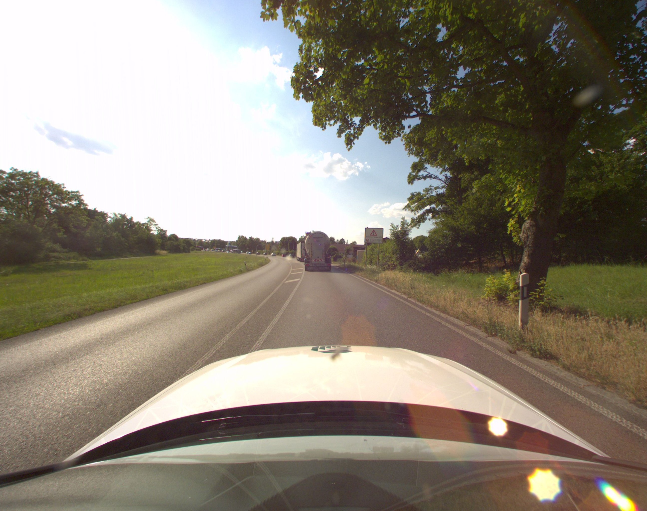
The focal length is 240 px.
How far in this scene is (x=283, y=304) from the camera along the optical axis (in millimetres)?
7637

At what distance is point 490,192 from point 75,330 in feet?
42.4

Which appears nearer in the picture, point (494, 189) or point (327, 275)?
point (494, 189)

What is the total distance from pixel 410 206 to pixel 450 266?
39.8 feet

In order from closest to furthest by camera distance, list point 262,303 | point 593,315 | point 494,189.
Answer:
point 593,315 < point 262,303 < point 494,189

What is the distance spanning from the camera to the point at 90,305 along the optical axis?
7.61 meters

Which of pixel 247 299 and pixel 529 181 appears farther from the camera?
pixel 247 299

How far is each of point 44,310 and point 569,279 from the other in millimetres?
17180

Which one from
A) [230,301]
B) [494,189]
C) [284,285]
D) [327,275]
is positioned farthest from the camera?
[327,275]

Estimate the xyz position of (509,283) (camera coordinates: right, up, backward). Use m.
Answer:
(4.84, -0.77, -6.46)

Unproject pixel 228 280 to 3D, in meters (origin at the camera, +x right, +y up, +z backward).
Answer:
(-6.47, -1.71, -15.72)

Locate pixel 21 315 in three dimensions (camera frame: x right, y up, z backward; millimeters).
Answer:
(-7947, -1574, -6277)

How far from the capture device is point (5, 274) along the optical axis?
20860 millimetres

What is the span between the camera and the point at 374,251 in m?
26.6

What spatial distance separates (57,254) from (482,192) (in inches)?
2553

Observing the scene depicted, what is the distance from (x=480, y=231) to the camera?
16.5 metres

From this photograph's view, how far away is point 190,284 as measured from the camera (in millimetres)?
13093

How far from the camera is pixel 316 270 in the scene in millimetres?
23730

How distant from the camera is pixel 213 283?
45.9 ft

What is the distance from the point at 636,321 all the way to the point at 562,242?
16.6 meters

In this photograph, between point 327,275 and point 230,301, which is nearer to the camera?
point 230,301

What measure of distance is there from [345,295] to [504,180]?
5.90 meters

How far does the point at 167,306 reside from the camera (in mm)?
7552
